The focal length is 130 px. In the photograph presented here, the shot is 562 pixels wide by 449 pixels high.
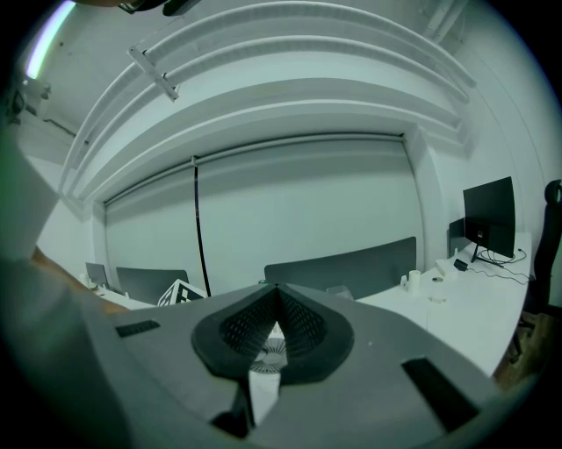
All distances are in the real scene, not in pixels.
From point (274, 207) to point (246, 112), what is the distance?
2.044 ft

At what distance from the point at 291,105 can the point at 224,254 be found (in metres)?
1.038

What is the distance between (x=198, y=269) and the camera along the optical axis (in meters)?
0.843

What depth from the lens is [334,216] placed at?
2.616ft

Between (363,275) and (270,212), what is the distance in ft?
2.017

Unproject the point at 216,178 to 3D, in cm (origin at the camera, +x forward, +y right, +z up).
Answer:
(86.9, -46.0, 30.3)

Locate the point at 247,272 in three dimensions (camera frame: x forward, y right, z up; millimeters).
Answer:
(812, -219, -335)

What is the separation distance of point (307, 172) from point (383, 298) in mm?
821

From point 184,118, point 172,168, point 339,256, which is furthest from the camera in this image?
point 172,168

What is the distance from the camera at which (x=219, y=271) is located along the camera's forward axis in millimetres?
826

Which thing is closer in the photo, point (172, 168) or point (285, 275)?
point (285, 275)

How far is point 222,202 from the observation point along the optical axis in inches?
33.61

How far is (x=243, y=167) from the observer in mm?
860

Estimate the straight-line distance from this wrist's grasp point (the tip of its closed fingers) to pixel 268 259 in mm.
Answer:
730

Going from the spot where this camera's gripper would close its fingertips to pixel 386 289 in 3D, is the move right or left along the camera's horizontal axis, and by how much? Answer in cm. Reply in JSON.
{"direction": "right", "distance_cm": 53.6}

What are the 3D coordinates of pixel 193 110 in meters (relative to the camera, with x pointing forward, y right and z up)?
(0.631, -0.579, 0.731)

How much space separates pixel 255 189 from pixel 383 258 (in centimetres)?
81.6

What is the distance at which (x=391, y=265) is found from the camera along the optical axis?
1.685 feet

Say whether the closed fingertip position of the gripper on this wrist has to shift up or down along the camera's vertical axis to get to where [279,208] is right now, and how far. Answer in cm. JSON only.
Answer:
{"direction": "up", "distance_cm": 13.1}

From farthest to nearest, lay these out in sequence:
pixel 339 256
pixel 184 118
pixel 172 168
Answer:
pixel 172 168 → pixel 184 118 → pixel 339 256

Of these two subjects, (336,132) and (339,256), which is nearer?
(339,256)

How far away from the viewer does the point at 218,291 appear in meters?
0.818

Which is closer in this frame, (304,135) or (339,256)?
(339,256)

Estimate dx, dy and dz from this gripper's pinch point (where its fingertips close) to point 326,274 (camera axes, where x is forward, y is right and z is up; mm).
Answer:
(418, 199, -174)

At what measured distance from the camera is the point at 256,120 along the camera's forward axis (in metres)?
0.656

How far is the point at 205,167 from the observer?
883mm

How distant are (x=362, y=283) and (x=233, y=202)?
869 millimetres
